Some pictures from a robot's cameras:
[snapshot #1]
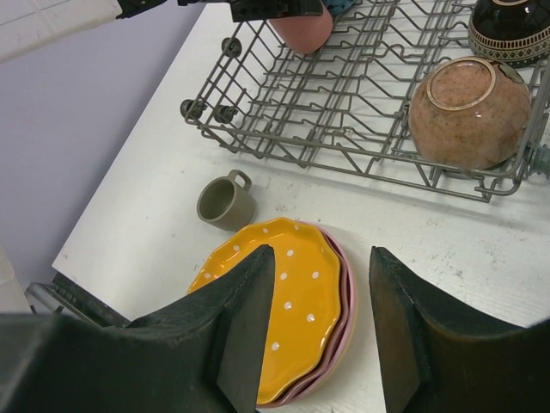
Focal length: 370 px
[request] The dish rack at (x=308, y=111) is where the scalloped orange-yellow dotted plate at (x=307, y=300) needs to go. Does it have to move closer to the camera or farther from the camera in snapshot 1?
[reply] farther
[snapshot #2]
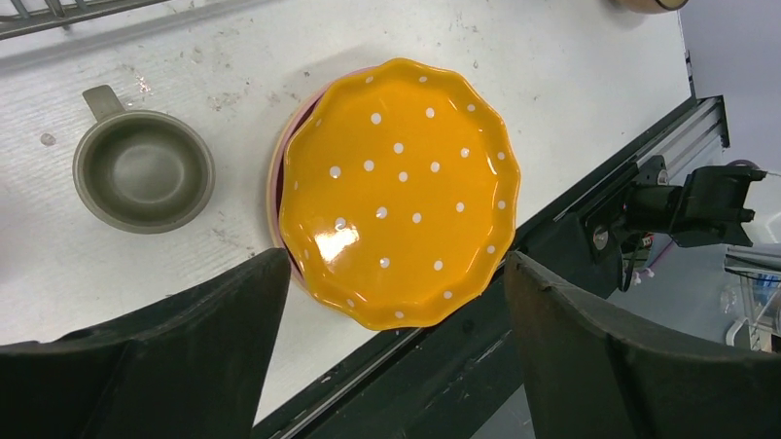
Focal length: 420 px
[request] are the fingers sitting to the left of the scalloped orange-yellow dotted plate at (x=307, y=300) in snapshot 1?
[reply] Nope
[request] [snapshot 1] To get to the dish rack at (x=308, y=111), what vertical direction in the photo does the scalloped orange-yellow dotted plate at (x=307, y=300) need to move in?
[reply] up
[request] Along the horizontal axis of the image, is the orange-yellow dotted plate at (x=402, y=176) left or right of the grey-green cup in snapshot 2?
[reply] right
